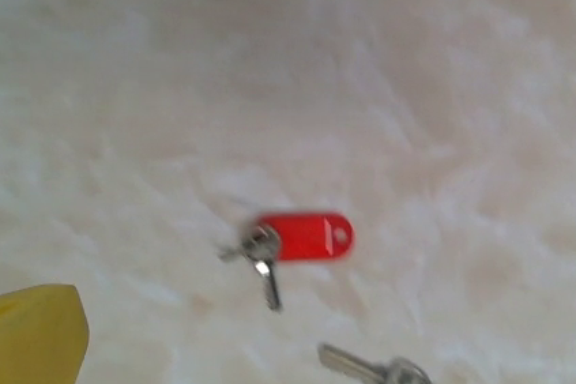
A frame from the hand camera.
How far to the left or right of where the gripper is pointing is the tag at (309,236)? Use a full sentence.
The lateral shift required before the jaws line up with the tag at (309,236) is 1.9 centimeters to the left.
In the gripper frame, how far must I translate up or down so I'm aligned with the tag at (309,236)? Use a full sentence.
The TCP, moving up or down in the gripper's own frame to center on the tag at (309,236), needs to go 8.6 centimeters down.
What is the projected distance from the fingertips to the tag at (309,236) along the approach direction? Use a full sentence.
Only counting the approach direction, the tag at (309,236) is forward of the fingertip plane by 13.1 centimeters.
